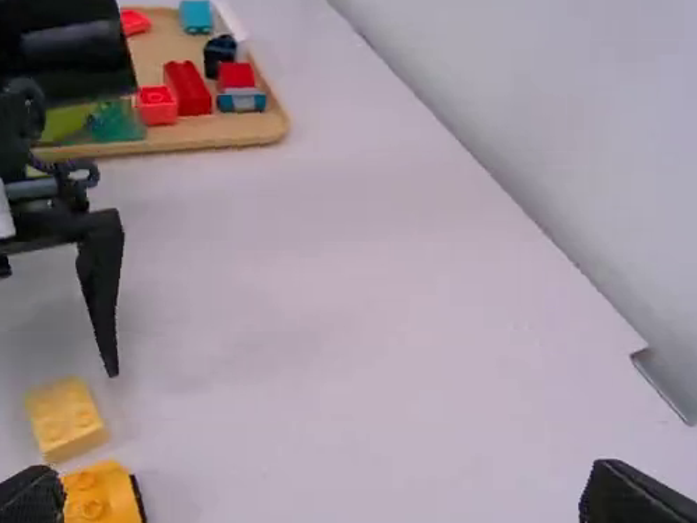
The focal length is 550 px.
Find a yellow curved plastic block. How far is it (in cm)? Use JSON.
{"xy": [67, 425], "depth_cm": 28.8}
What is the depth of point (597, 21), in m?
0.453
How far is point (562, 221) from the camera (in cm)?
52.2
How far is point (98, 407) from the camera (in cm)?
31.8
